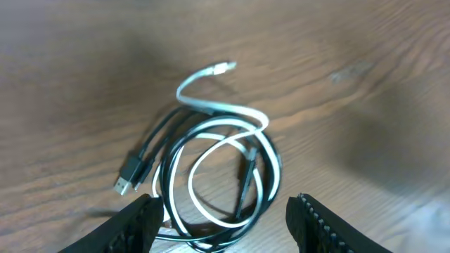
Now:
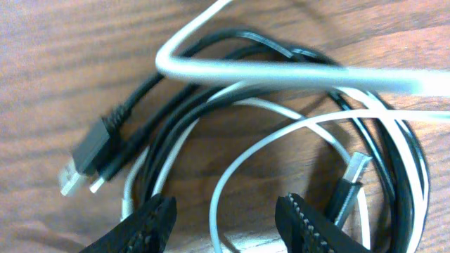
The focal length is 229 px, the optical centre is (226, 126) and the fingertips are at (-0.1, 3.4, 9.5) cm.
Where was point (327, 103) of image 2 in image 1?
[234, 131]
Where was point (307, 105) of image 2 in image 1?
[226, 132]
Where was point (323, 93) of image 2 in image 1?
[232, 126]
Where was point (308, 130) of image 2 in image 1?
[227, 144]
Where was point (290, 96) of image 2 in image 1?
[218, 130]
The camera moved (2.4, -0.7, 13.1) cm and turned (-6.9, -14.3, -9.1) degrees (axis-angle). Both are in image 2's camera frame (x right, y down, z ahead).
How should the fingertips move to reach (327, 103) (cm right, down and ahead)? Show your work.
In image 1: (234, 131)
Lens distortion: small
Corrected for the turn = (234, 131) rotated by (6.9, 14.3, 9.1) degrees = (294, 109)
Parallax in x = 294 - 327 = -33 px
Pixels from centre = 294 - 226 = 68 px
Depth = (focal length * move right - pixels from centre * move ahead) / parallax = (229 * 2.4 - 68 * 13.1) / (-33) = (549.6 - 890.8) / (-33) = -341.2 / (-33) = 10.3 cm
Right of the camera = (x - centre x) * depth / focal length = (327 - 226) * 10.3 / 229 = 4.5 cm
Down from the camera = (y - centre y) * depth / focal length = (103 - 126) * 10.3 / 229 = -1.0 cm
Offset = (right, down, depth) - fingertips = (4.5, -1.0, 10.3) - (-0.1, 3.4, 9.5) = (4.6, -4.4, 0.8) cm
Between the fingers? no
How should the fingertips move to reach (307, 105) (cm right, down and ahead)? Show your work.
In image 1: (226, 132)
Lens distortion: small
Corrected for the turn = (226, 132) rotated by (6.9, 14.3, 9.1) degrees = (286, 109)
Parallax in x = 286 - 307 = -21 px
Pixels from centre = 286 - 226 = 60 px
Depth = (focal length * move right - pixels from centre * move ahead) / parallax = (229 * 2.4 - 60 * 13.1) / (-21) = (549.6 - 786) / (-21) = -236.4 / (-21) = 11.3 cm
Right of the camera = (x - centre x) * depth / focal length = (307 - 226) * 11.3 / 229 = 4.0 cm
Down from the camera = (y - centre y) * depth / focal length = (105 - 126) * 11.3 / 229 = -1.0 cm
Offset = (right, down, depth) - fingertips = (4.0, -1.0, 11.3) - (-0.1, 3.4, 9.5) = (4.1, -4.4, 1.8) cm
Between the fingers? no
